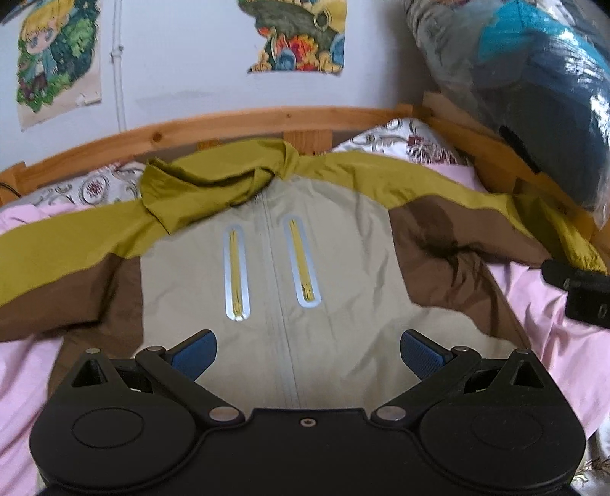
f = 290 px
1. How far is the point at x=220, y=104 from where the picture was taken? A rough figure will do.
0.55m.
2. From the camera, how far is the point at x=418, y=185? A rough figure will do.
0.41m.
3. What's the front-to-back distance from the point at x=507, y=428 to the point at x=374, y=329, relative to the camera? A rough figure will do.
0.28m.
